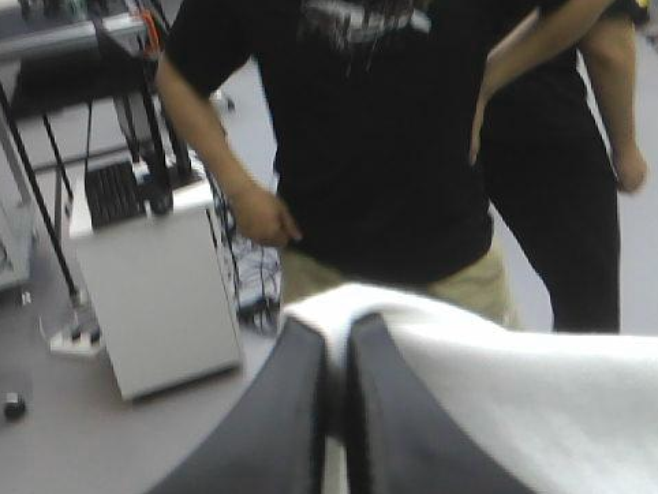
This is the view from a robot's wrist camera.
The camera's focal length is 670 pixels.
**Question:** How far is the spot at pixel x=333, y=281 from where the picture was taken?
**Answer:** About 1.030 metres from the camera.

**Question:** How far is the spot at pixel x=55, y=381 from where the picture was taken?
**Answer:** About 2.327 metres from the camera.

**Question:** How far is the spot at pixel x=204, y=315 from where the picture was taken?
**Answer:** About 2.054 metres from the camera.

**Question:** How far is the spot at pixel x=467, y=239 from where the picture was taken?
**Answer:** About 1.005 metres from the camera.

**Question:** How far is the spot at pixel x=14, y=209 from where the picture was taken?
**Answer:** About 3.153 metres from the camera.

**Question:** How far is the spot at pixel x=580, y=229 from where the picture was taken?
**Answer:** About 1.316 metres from the camera.

